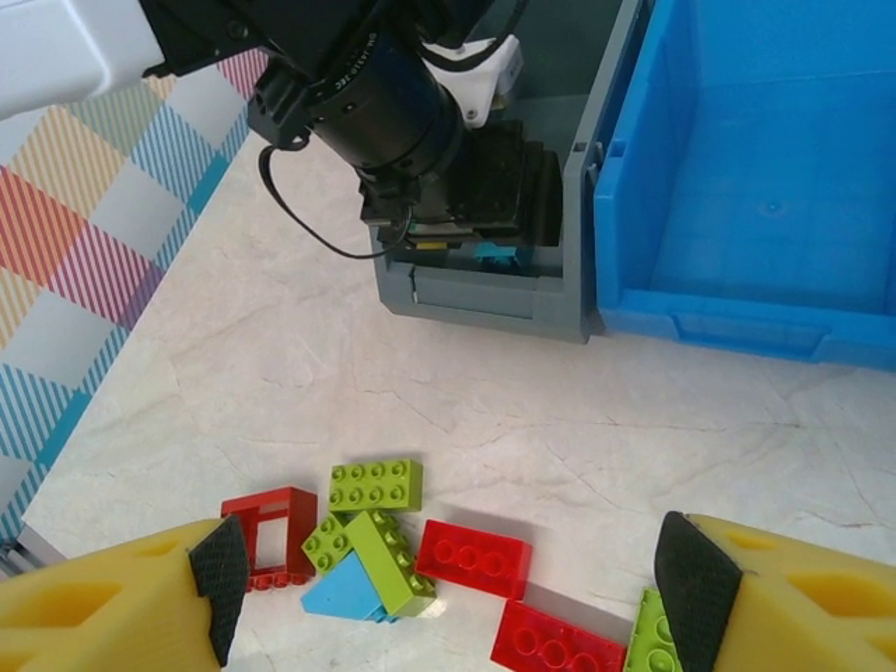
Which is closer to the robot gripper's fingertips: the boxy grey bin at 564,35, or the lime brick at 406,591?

lime brick

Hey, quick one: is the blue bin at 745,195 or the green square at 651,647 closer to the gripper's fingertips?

green square

